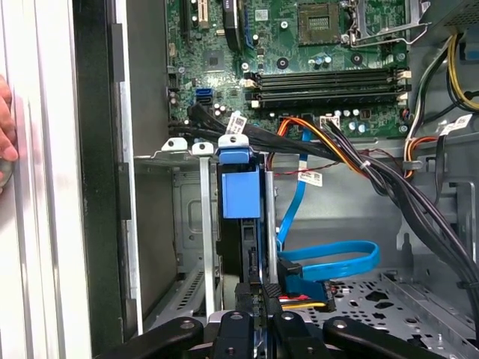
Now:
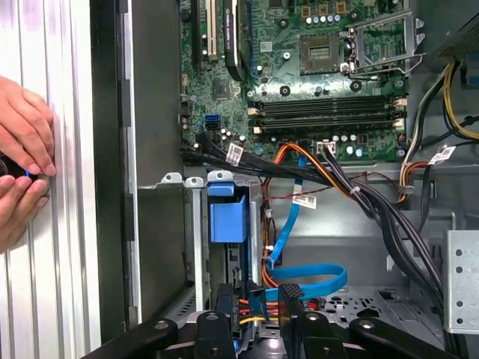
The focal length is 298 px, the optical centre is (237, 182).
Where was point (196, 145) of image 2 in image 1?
[186, 121]
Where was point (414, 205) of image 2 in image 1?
[418, 182]
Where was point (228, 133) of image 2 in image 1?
[222, 108]
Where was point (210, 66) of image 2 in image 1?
[200, 34]
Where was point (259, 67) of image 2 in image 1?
[255, 36]
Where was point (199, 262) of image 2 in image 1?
[209, 242]
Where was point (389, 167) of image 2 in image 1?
[390, 145]
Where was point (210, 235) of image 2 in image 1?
[222, 211]
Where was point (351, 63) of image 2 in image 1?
[352, 35]
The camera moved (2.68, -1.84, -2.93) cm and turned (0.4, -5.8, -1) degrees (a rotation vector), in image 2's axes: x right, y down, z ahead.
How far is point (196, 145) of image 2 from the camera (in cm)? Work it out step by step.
Match in image 1: (186, 121)
Lens distortion: small
Corrected for the turn = (186, 121) rotated by (-0.4, 5.8, 1) degrees = (218, 123)
Shift in x = 218 - 196 = 22 px
Pixels from centre = 218 - 237 = -19 px
Depth = (focal length · move right - pixels from centre · move ahead) / shift = (298 · 2.68 - (-19) · (-2.93)) / 22 = (798.64 - 55.67) / 22 = 742.97 / 22 = 33.8 cm
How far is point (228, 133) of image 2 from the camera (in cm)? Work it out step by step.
Match in image 1: (222, 108)
Lens distortion: small
Corrected for the turn = (222, 108) rotated by (-0.4, 5.8, 1) degrees = (253, 110)
Shift in x = 253 - 228 = 25 px
Pixels from centre = 253 - 237 = 16 px
Depth = (focal length · move right - pixels from centre · move ahead) / shift = (298 · 2.68 - 16 · (-2.93)) / 25 = (798.64 - (-46.88)) / 25 = 845.52 / 25 = 33.8 cm
